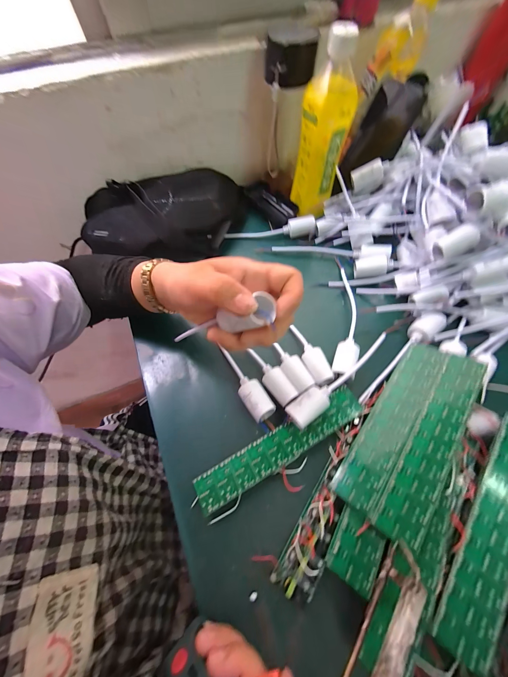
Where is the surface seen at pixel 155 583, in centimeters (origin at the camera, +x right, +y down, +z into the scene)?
(-11.4, 28.6, 28.1)

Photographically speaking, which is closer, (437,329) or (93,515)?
(93,515)

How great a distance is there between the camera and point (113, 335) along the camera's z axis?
78.7cm

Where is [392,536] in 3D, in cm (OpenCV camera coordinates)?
(11.5, 16.4, 19.9)

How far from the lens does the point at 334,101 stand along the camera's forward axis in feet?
0.964

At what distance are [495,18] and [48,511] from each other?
889 mm

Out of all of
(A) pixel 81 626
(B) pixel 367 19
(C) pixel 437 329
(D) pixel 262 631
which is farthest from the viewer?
(B) pixel 367 19

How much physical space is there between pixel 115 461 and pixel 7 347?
0.148 metres

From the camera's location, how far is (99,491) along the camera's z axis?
8.77 inches

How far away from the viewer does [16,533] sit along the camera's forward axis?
0.527 feet

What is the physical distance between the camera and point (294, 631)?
20.7cm

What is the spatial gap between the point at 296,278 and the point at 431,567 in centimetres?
25.7

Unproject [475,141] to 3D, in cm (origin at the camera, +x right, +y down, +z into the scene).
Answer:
(33.5, -29.7, 36.3)

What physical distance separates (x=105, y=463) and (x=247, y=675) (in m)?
0.195

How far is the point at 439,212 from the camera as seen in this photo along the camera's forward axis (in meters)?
0.327

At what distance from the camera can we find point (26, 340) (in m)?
0.234

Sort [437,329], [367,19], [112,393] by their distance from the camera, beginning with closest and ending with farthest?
[437,329] → [367,19] → [112,393]

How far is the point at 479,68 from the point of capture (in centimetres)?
45.1

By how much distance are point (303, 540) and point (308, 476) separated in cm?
5.4

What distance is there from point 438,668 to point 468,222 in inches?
16.83

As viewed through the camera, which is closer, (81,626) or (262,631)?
(81,626)

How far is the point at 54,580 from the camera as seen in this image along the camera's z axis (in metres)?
0.166

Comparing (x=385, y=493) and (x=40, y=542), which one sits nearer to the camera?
(x=40, y=542)
